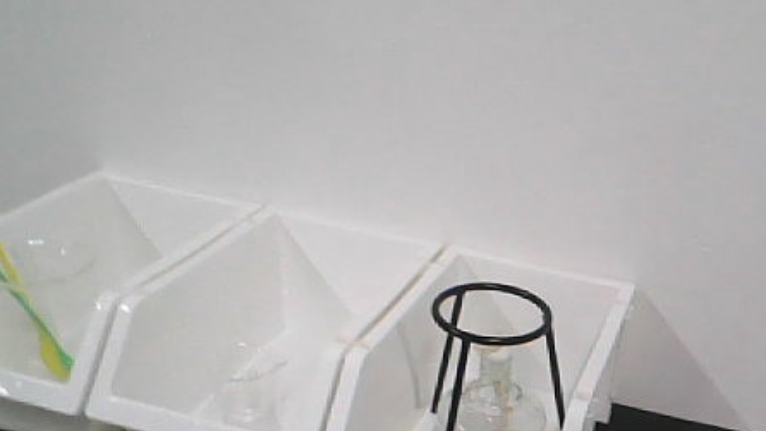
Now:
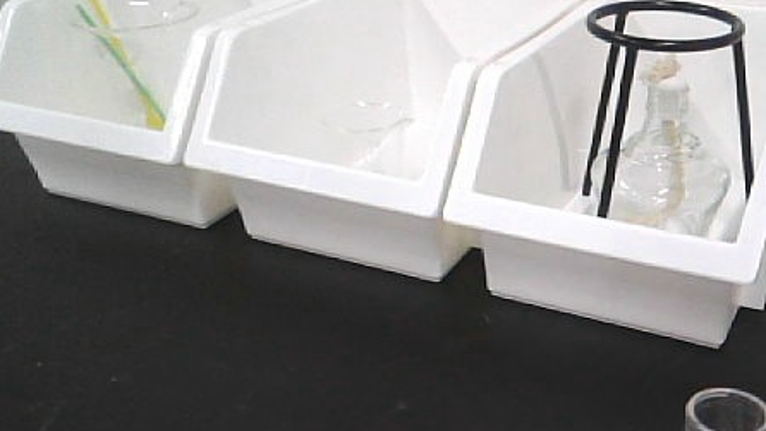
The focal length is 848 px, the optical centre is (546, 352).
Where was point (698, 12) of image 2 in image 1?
[519, 295]
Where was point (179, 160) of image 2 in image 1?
[81, 412]
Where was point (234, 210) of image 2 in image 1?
out of view
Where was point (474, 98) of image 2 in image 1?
[342, 377]
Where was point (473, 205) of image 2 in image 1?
out of view
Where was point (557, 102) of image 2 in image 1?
[409, 354]
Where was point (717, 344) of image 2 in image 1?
out of view
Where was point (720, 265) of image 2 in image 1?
out of view
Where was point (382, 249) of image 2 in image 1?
out of view
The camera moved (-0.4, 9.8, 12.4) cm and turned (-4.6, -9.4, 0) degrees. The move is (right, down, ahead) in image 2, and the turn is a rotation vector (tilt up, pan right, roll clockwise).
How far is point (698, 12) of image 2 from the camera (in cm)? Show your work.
Match in image 1: (519, 295)
Lens distortion: small
Without the rotation = (519, 295) rotated by (4.6, 9.4, 0) degrees = (659, 225)
Disparity in y = 225 − 12 = 213 px
Pixels from centre = 225 − 352 = -127 px
Depth = (focal length × move down − pixels from centre × move ahead) / disparity = (848 × 9.8 − (-127) × 12.4) / 213 = (8310.4 − (-1574.8)) / 213 = 9885.2 / 213 = 46.4 cm
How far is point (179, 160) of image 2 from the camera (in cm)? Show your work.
Match in image 1: (81, 412)
Lens distortion: small
Without the rotation = (81, 412) rotated by (4.6, 9.4, 0) degrees = (249, 342)
Disparity in y = 342 − 160 = 182 px
Pixels from centre = 342 − 352 = -10 px
Depth = (focal length × move down − pixels from centre × move ahead) / disparity = (848 × 9.8 − (-10) × 12.4) / 182 = (8310.4 − (-124)) / 182 = 8434.4 / 182 = 46.3 cm
